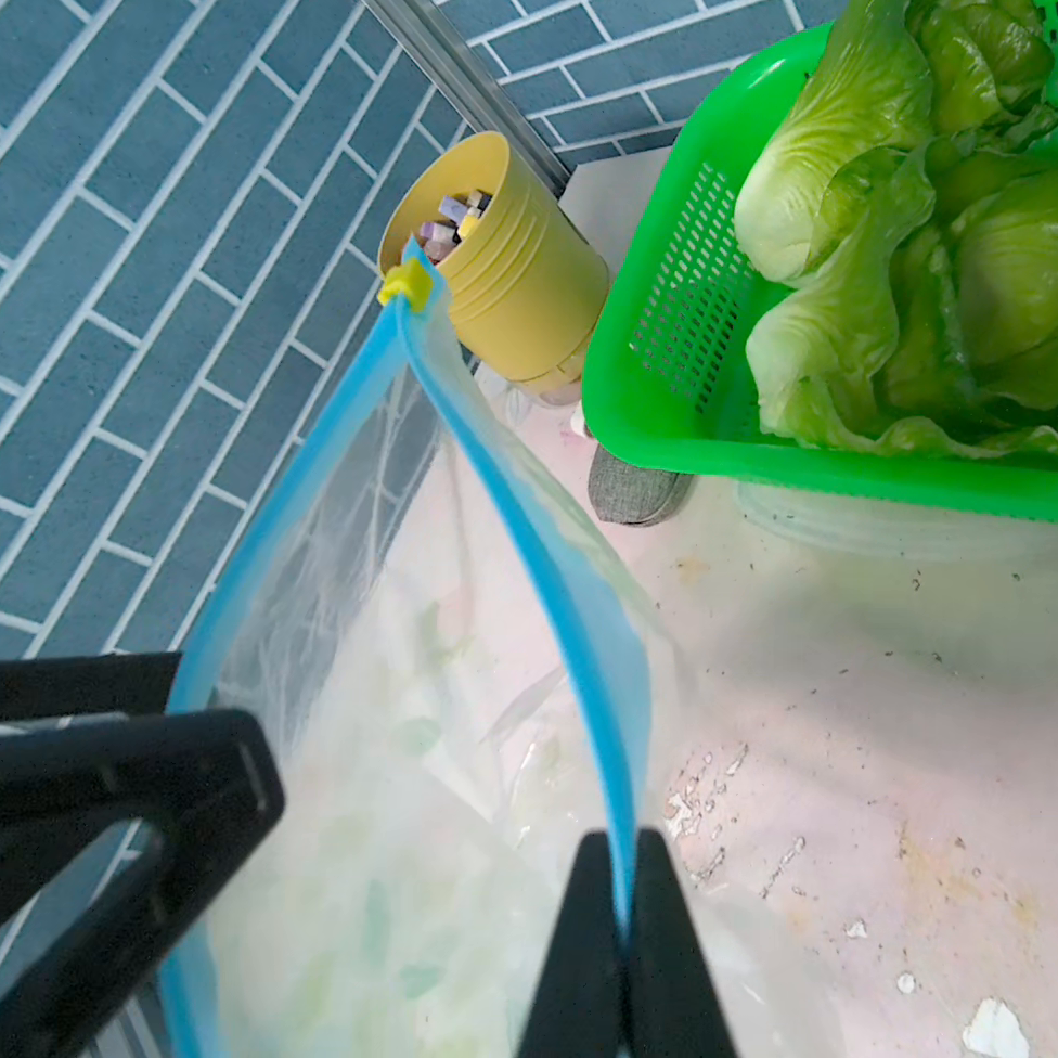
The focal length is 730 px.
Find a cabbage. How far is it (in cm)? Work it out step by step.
Position in the image: (866, 104)
Endpoints: (773, 279), (905, 25)
Size in the image = √((905 − 773)² + (279 − 25)²) = 286 px
True size ≈ 14.6 cm
Distance from the camera = focal length × true size / size in the image = 730 × 14.6 / 286 = 37.3 cm
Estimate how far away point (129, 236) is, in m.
0.513
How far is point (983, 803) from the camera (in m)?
0.298
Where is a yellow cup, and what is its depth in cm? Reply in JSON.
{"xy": [526, 275], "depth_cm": 46.0}
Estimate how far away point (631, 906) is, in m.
0.079
